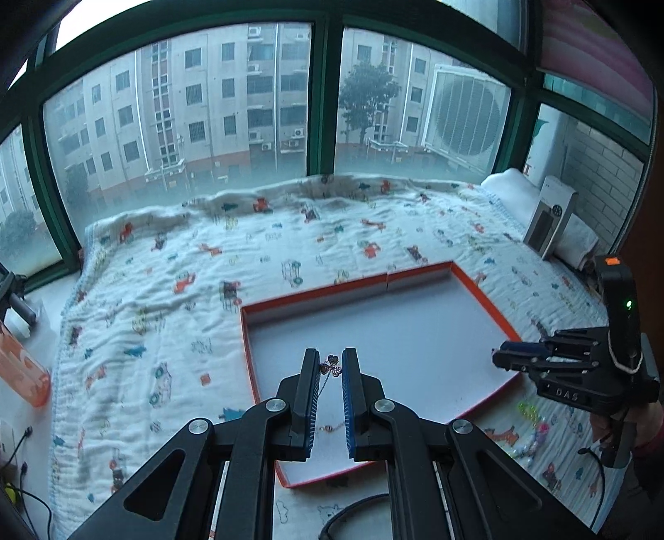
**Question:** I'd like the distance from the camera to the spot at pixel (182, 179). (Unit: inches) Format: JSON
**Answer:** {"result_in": 15.8}

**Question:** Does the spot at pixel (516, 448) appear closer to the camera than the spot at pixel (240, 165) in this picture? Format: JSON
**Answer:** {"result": true}

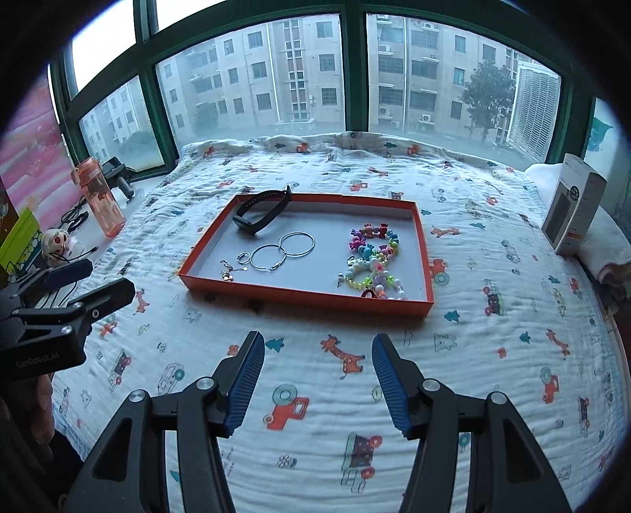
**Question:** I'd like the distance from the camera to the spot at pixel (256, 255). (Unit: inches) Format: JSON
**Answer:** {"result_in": 12.8}

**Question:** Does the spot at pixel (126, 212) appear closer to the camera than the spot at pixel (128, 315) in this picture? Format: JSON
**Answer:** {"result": false}

